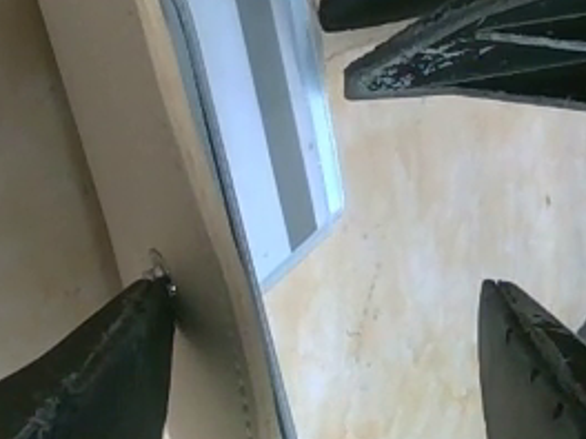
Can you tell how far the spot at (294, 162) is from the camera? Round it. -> The depth is 24 cm.
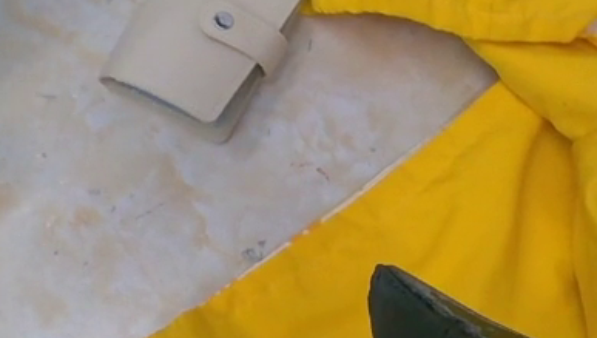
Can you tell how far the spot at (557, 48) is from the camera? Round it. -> The depth is 35 cm.
